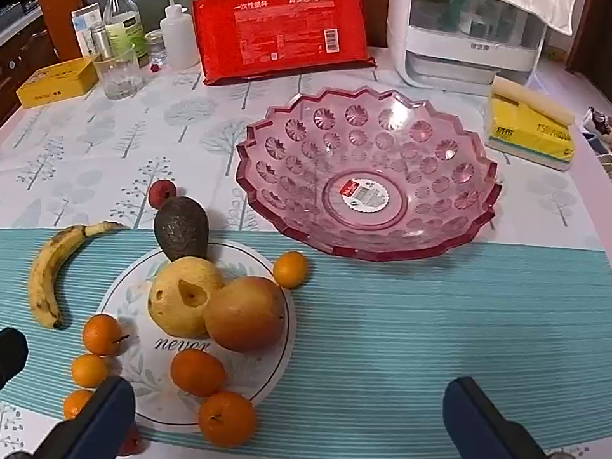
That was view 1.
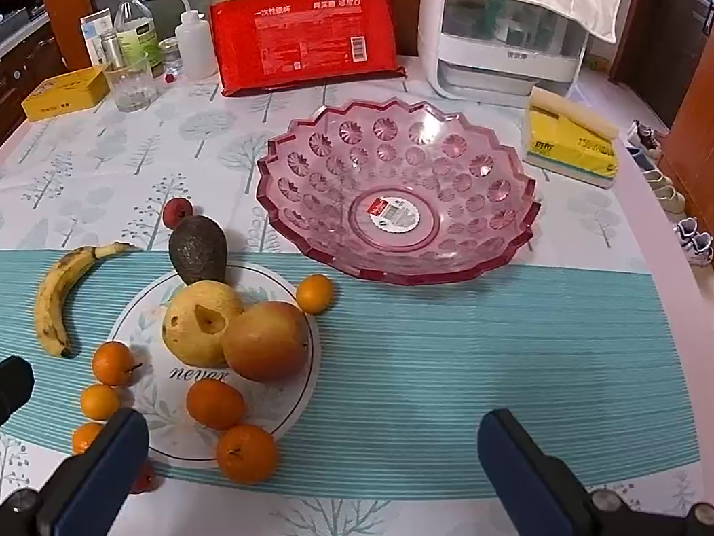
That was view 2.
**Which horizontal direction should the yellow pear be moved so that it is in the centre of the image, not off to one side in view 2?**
right

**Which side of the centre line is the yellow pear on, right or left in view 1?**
left

